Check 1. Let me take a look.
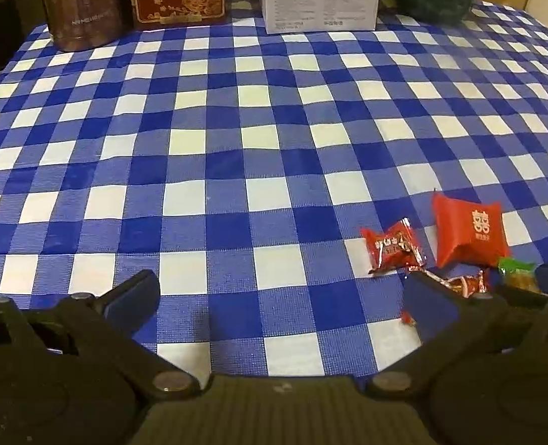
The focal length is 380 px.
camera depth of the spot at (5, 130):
27.4 cm
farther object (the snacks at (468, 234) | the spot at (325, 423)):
The snacks at (468, 234)
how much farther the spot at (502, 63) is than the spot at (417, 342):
18.4 cm
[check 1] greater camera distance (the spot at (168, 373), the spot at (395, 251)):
The spot at (395, 251)
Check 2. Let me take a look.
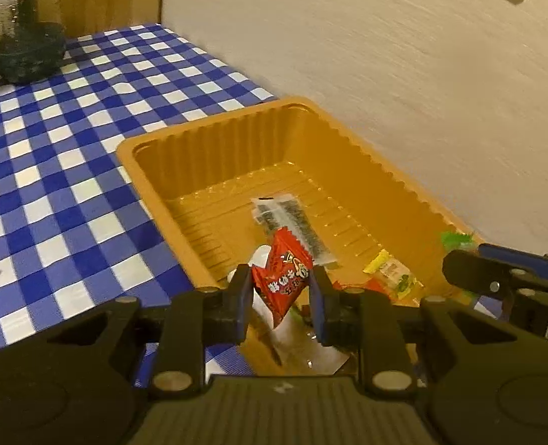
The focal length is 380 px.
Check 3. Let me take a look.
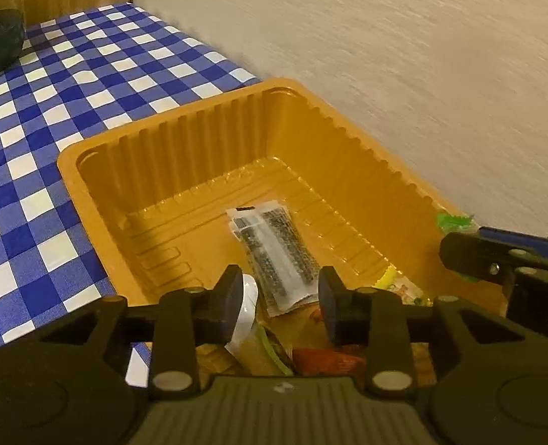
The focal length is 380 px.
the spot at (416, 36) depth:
27.2 cm
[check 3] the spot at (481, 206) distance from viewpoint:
30.8 cm
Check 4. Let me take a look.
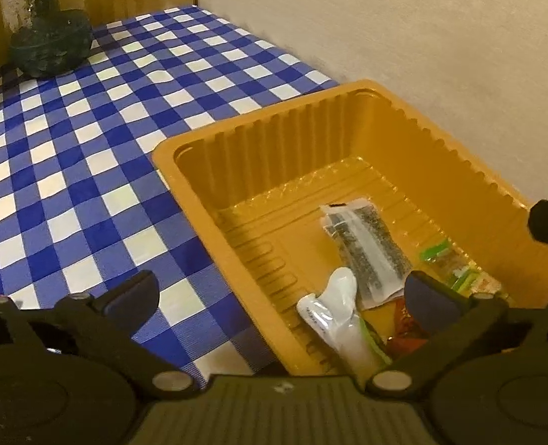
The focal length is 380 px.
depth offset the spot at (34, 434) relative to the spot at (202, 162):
-21.8 cm
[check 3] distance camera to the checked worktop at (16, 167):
28.8 cm
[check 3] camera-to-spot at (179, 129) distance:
26.8 cm
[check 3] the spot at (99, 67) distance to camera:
40.2 cm
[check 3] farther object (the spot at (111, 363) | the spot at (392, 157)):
The spot at (392, 157)
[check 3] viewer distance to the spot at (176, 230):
27.7 cm
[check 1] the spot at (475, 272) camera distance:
20.4 cm
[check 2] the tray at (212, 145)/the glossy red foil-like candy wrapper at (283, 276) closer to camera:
The glossy red foil-like candy wrapper
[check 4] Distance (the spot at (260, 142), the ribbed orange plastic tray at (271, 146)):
1.1 cm
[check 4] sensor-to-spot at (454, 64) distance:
30.3 cm
